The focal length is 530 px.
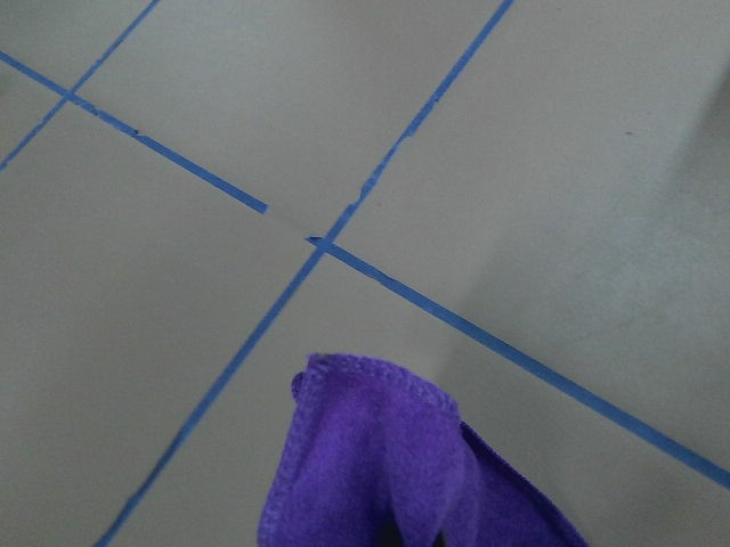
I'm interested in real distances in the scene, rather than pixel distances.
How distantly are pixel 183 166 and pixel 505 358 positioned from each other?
14.59 inches

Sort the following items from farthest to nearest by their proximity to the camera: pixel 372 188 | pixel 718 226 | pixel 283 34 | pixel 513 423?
pixel 283 34
pixel 372 188
pixel 718 226
pixel 513 423

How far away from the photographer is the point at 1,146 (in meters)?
0.614

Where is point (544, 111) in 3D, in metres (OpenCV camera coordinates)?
(0.162, -0.145, 0.475)

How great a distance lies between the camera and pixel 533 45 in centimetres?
50.7

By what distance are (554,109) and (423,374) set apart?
0.266 m

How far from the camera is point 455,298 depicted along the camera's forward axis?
0.424m

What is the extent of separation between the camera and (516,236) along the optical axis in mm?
434

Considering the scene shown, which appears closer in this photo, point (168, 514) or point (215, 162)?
point (168, 514)

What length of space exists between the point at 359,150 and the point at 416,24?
162 millimetres

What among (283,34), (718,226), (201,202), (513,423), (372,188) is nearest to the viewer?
(513,423)

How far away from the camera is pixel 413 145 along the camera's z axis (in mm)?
491

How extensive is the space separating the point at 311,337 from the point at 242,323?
2.59 inches

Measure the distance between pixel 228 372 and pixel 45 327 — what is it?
20.1 cm

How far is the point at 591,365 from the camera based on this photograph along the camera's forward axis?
0.383 meters

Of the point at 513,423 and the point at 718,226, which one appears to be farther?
the point at 718,226

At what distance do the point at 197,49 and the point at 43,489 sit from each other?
0.476m

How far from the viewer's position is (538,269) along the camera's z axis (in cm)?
41.9

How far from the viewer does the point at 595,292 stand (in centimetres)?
40.3

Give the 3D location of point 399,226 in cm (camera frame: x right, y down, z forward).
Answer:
(3.0, -4.0, 46.1)

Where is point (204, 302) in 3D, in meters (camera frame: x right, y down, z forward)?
(-0.144, 0.028, 0.473)

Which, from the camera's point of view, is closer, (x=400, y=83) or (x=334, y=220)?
(x=334, y=220)

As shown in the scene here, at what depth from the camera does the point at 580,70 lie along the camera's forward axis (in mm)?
485
